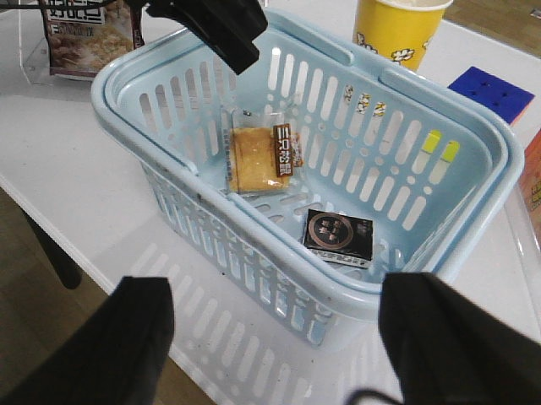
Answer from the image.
Query: How wide does the light-blue basket measure in millimeters?
Result: about 311mm
Query: Pick the nearer of the yellow popcorn cup and the light-blue basket.
Result: the light-blue basket
